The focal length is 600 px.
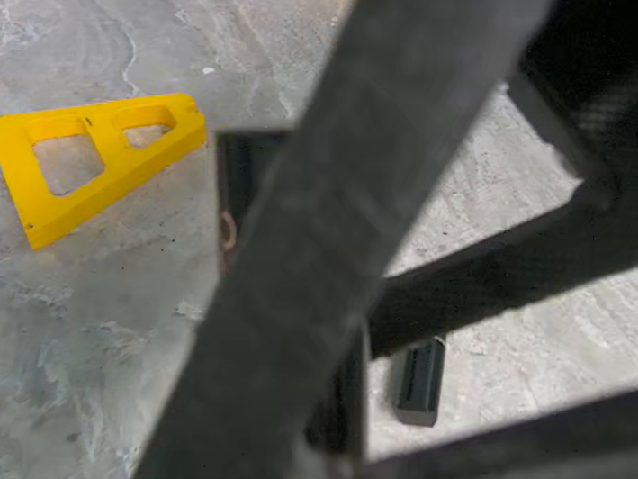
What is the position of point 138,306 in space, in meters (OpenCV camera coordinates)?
(-0.097, 0.033, 0.324)

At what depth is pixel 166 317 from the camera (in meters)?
0.322

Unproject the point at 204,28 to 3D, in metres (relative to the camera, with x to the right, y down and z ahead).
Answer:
(-0.093, -0.160, 0.475)

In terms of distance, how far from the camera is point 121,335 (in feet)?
1.031

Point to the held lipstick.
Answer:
[243,185]

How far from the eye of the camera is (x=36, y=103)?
40.6 cm

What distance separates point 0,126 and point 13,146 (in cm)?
2.0

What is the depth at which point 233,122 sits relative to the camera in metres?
0.415

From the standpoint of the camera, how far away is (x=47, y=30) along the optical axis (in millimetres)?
452

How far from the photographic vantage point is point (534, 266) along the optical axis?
103mm

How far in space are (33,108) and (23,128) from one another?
0.038m

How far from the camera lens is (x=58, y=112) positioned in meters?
0.384

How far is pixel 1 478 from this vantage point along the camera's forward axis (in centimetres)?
26.9

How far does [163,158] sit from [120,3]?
0.186 metres
